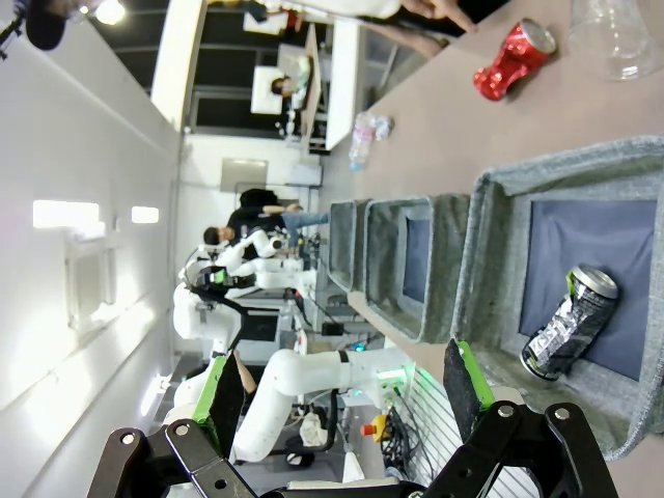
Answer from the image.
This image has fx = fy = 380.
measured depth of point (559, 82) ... 14in.
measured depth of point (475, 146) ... 21in.
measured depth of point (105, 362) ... 121in.
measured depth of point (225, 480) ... 3in.
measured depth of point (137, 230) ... 161in.
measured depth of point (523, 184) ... 14in.
